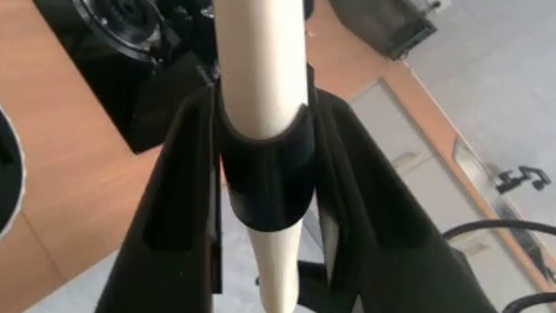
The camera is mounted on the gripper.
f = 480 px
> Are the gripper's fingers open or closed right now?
They look closed around something.
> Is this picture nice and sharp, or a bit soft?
It's a bit soft, with fine details looking blurry.
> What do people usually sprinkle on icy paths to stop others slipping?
Salt or grit
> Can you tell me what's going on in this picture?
A black gripper is in a kitchen with a long pale object between its fingers, above a wood-coloured worktop with a black hob.
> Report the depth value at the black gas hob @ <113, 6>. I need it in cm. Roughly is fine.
75 centimetres
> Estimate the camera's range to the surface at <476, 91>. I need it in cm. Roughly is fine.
192 centimetres
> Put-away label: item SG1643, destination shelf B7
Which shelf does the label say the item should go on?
Shelf B7
